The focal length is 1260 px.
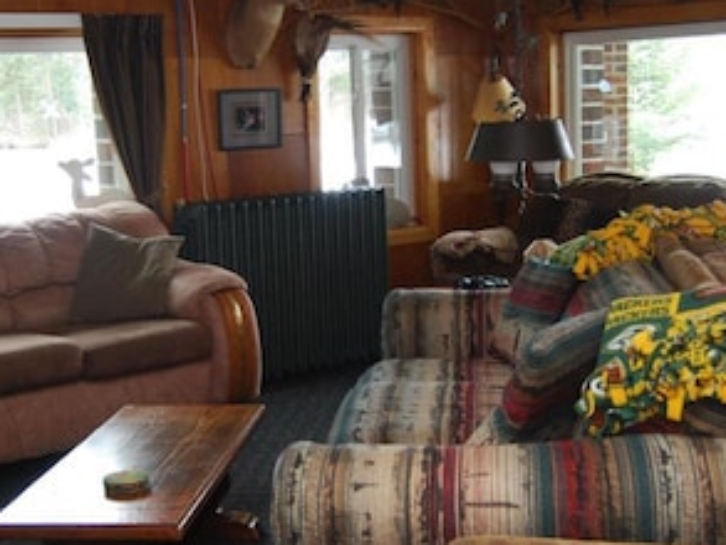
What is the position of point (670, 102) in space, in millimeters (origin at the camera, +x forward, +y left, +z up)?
(7242, -1758, 971)

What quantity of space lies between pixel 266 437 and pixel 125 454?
175 centimetres

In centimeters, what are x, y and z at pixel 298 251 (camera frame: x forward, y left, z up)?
(651, 33, 11)

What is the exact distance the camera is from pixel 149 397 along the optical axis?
5258 mm

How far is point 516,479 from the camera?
2422mm

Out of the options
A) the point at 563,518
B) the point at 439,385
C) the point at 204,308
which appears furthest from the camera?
the point at 204,308

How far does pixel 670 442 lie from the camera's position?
2465 mm

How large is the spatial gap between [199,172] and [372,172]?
1.21 metres

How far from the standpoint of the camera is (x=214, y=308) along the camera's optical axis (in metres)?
5.43

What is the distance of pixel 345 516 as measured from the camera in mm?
2453

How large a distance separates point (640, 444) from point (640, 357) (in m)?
0.19

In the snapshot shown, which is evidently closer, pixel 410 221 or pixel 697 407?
pixel 697 407

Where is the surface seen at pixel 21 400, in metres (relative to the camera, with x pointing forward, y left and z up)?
(4.95, 1.34, -0.50)

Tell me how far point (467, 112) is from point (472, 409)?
161 inches

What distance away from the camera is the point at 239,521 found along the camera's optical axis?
4.16 metres

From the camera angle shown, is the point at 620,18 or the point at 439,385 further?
the point at 620,18

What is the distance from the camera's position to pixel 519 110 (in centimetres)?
681

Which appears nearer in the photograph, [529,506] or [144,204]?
[529,506]

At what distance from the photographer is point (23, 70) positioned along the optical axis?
6.13m

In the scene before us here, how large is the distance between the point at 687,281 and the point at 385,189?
11.8ft

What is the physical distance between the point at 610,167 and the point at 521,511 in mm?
5454

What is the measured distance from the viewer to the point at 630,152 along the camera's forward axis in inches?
294

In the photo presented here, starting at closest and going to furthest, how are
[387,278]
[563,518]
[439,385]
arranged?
1. [563,518]
2. [439,385]
3. [387,278]
